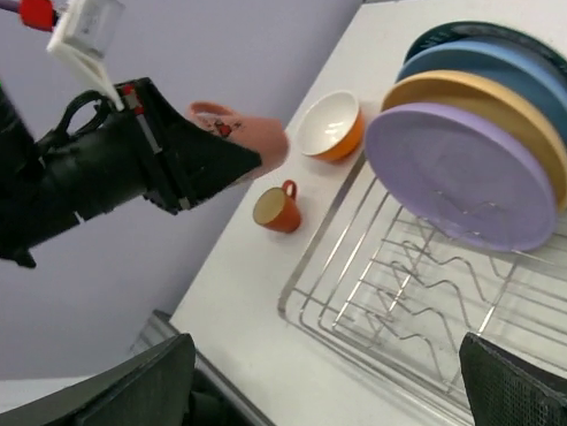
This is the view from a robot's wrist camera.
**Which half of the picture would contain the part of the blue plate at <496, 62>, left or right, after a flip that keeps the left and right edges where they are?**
right

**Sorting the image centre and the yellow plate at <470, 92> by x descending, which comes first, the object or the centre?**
the object

